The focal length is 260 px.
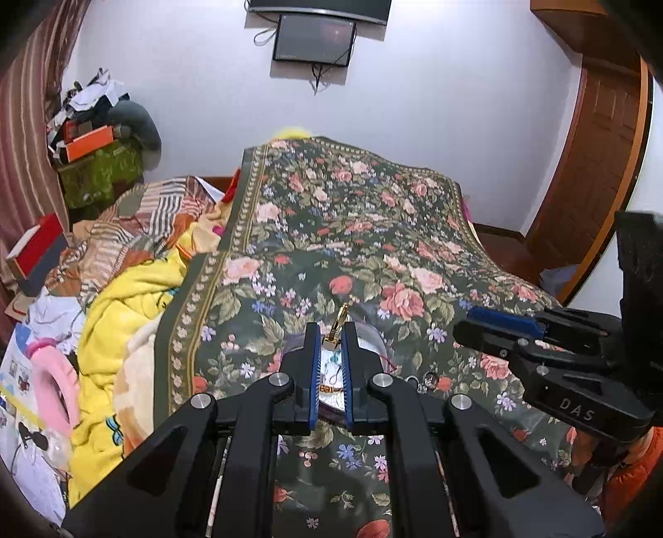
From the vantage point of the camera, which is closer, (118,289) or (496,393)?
(496,393)

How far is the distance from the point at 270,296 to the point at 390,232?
0.279 m

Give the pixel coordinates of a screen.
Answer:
(313, 39)

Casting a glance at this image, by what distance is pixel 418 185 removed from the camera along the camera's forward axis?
2.501 feet

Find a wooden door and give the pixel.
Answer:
(597, 165)

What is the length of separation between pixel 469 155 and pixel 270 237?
1604 millimetres

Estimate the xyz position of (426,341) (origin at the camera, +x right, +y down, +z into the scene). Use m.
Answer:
(0.106, 0.086, 0.269)

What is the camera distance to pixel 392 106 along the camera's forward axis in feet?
4.051

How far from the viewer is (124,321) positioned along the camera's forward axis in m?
0.268

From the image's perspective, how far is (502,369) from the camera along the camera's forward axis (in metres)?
0.256

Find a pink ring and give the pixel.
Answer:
[54, 380]

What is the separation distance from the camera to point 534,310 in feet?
0.992

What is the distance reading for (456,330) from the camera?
166 millimetres

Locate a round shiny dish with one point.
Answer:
(373, 336)

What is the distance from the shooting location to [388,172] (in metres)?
0.748

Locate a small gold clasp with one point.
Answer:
(340, 316)

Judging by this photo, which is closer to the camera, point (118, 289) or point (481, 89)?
point (118, 289)

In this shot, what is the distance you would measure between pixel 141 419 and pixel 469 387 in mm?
371

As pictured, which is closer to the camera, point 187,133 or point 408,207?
point 408,207

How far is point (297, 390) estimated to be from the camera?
7.6 centimetres

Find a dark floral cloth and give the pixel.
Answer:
(352, 231)

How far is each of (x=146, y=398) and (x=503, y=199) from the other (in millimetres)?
2308

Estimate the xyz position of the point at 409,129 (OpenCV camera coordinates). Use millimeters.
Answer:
(464, -831, 1334)
